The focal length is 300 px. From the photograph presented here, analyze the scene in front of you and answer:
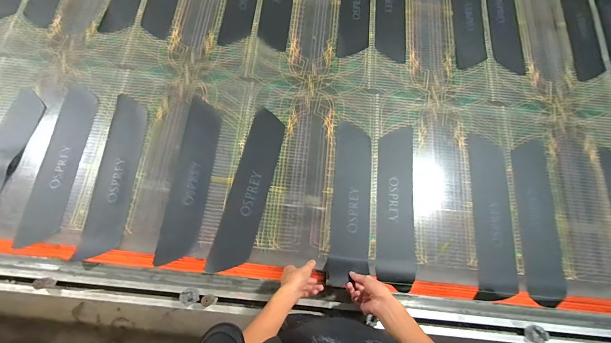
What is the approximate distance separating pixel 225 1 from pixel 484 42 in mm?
903

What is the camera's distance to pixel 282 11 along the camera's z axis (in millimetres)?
1022

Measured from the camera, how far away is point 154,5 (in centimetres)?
101.1

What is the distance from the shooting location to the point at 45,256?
753mm

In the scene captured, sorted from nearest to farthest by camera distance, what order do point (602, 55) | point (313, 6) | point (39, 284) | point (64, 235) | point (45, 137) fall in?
1. point (39, 284)
2. point (64, 235)
3. point (45, 137)
4. point (313, 6)
5. point (602, 55)

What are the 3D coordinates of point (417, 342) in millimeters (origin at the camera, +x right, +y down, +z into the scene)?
(210, 321, 560)

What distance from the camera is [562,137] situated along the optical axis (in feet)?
3.276

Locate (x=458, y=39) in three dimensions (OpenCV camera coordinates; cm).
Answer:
(53.7, -46.5, 104.8)

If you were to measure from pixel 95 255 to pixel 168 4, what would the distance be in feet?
2.697

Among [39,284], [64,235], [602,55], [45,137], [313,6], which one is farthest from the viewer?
[602,55]

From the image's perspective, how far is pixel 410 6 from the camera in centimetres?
104.5

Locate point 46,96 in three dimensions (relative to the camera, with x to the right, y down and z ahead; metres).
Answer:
(-0.780, -0.226, 0.899)

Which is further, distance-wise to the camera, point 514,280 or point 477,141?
point 477,141

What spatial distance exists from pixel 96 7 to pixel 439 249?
4.359 feet

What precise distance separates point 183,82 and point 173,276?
567 mm

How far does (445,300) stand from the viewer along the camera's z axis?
2.575 ft

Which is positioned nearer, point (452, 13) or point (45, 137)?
point (45, 137)

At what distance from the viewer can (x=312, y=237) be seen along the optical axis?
31.79 inches

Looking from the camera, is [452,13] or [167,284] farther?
[452,13]

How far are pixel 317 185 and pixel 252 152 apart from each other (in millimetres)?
212

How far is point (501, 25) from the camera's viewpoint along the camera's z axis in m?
1.096

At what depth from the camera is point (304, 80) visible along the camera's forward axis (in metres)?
0.941

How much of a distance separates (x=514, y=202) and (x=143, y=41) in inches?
49.30
